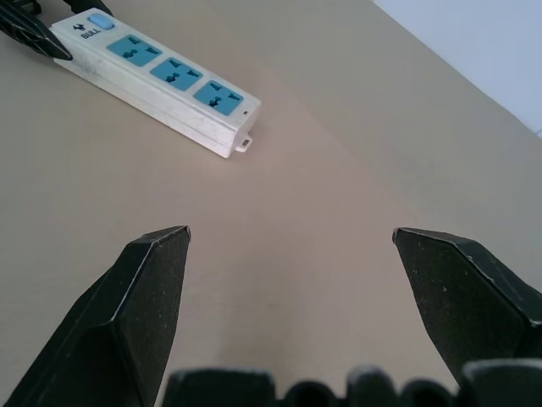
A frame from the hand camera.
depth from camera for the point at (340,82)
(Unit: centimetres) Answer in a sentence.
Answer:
Relative to the camera, the point at (340,82) sits at a depth of 42.9 cm.
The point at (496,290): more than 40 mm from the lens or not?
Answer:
yes
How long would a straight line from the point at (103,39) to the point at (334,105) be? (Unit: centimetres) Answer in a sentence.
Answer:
The actual distance between the point at (103,39) and the point at (334,105) is close to 25.1 cm.
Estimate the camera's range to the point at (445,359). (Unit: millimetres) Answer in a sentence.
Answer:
The point at (445,359) is at a depth of 78 mm.
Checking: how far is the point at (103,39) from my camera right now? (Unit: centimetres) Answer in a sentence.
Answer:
The distance between the lens and the point at (103,39) is 26.9 cm.
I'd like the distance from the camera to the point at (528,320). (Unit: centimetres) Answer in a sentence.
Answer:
The distance from the camera to the point at (528,320) is 5.7 cm.
